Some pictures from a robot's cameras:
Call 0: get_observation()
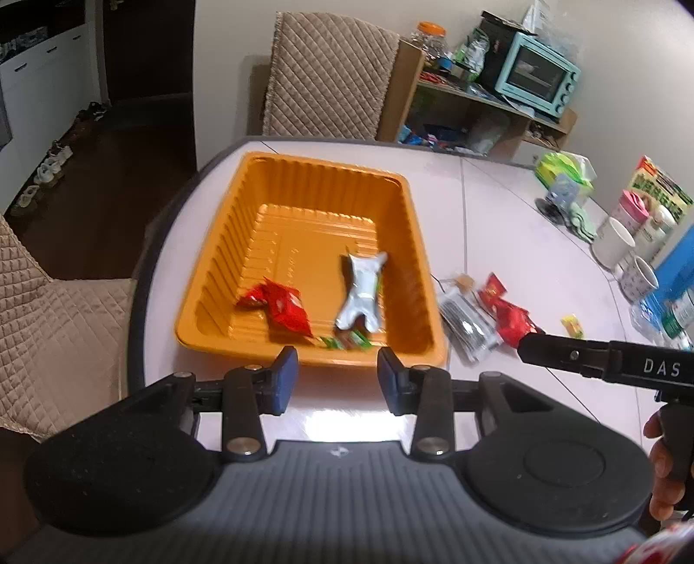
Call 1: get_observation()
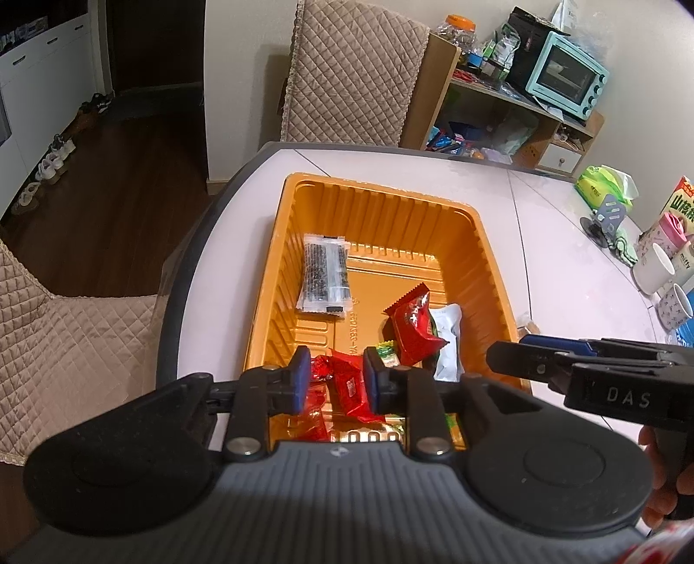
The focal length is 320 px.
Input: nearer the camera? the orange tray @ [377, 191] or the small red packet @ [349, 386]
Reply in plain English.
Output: Between the orange tray @ [377, 191] and the small red packet @ [349, 386], the one that comes first in depth is the small red packet.
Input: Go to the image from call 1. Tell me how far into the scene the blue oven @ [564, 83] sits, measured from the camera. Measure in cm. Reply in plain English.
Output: The distance from the camera to the blue oven @ [564, 83] is 93.2 centimeters.
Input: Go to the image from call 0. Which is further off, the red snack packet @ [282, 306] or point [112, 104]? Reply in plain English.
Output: Of the red snack packet @ [282, 306] and point [112, 104], the one farther from the camera is point [112, 104].
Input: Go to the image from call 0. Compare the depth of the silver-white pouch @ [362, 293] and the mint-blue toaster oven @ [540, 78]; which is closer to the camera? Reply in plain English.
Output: Looking at the silver-white pouch @ [362, 293] and the mint-blue toaster oven @ [540, 78], what sits nearer the lens is the silver-white pouch.
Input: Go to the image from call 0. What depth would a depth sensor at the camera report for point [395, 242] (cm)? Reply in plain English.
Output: Point [395, 242] is at a depth of 37.6 centimeters.
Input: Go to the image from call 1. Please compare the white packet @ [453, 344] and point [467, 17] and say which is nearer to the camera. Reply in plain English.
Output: In the comparison between the white packet @ [453, 344] and point [467, 17], the closer to the camera is the white packet @ [453, 344].
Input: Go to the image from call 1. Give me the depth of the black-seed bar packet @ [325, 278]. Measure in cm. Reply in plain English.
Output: The distance between the lens and the black-seed bar packet @ [325, 278] is 30.1 centimeters.
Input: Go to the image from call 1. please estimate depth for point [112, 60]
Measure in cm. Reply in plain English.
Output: From the lens, point [112, 60] is about 175.8 centimeters away.
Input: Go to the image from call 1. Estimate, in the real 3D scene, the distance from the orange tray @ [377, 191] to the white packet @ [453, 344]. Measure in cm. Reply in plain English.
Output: The estimated distance from the white packet @ [453, 344] to the orange tray @ [377, 191] is 17.1 centimeters.
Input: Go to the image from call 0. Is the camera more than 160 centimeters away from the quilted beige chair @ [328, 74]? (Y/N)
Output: N
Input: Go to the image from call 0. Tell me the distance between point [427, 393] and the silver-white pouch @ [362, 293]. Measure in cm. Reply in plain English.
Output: Measured in 3D, the distance from point [427, 393] to the silver-white pouch @ [362, 293] is 24.5 centimeters.
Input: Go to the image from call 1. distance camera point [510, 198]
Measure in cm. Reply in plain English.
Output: The range from the camera to point [510, 198] is 52.1 centimeters.
